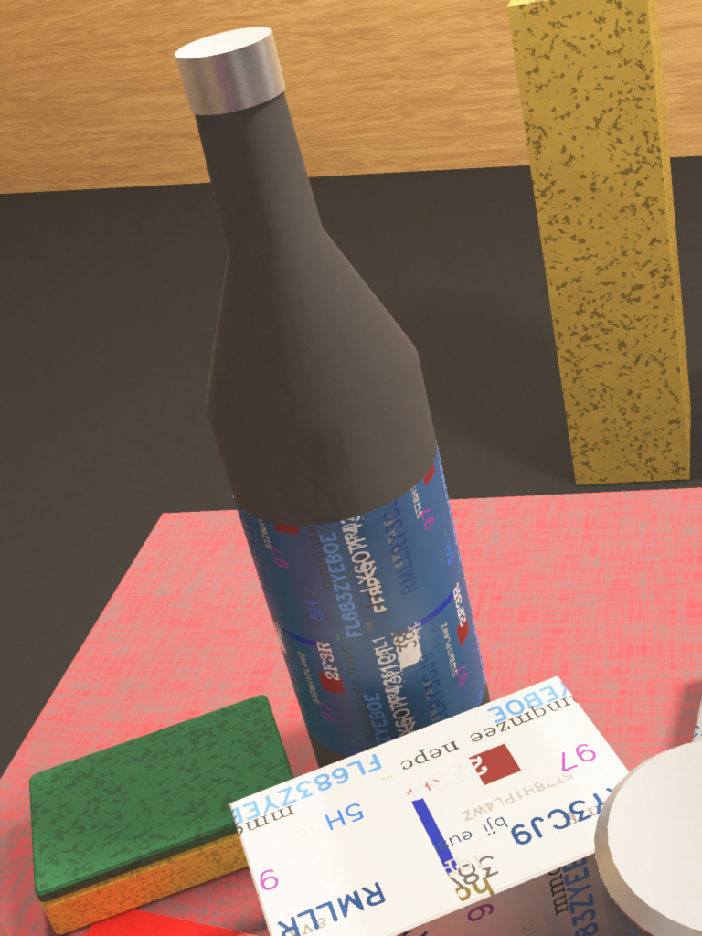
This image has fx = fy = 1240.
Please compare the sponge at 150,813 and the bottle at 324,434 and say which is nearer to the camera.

The bottle.

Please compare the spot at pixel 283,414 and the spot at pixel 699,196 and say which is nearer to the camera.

The spot at pixel 283,414.

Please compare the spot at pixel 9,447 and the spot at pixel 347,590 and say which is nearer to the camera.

The spot at pixel 347,590.

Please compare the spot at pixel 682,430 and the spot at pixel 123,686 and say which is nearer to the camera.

The spot at pixel 123,686.

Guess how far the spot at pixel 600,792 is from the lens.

0.401 m.

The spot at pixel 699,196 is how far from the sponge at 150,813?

2.941 m.

